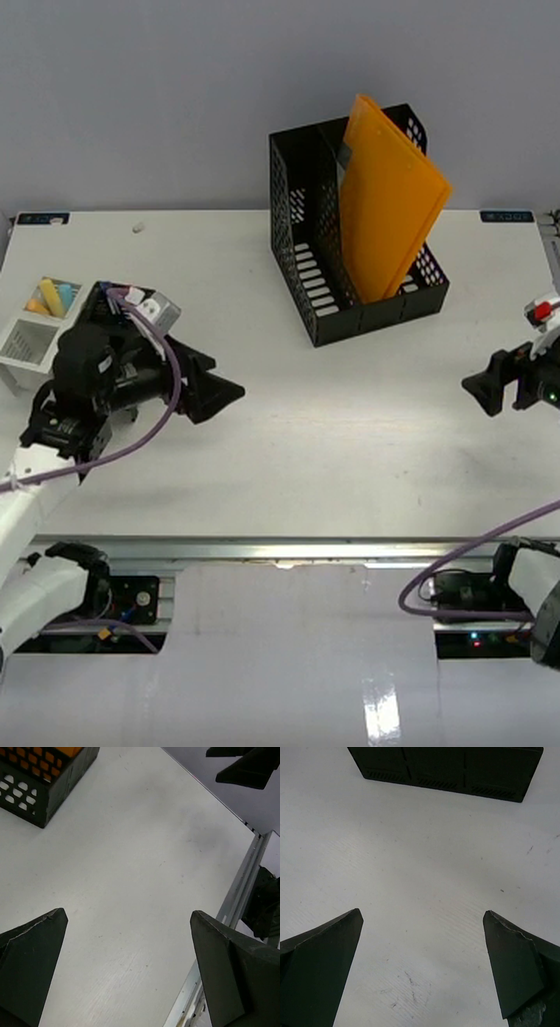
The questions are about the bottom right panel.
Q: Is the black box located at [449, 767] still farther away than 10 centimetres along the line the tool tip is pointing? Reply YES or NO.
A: YES.
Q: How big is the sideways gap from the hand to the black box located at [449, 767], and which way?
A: 2.8 centimetres right, roughly.
